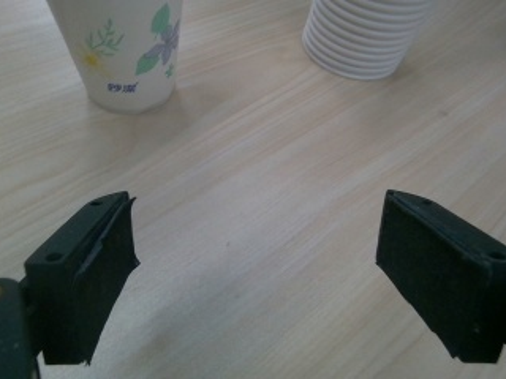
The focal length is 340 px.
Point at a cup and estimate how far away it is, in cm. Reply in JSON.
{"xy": [359, 35], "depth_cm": 21.1}
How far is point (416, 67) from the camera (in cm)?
25.1
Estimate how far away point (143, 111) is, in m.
0.201
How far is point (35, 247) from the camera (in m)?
0.152
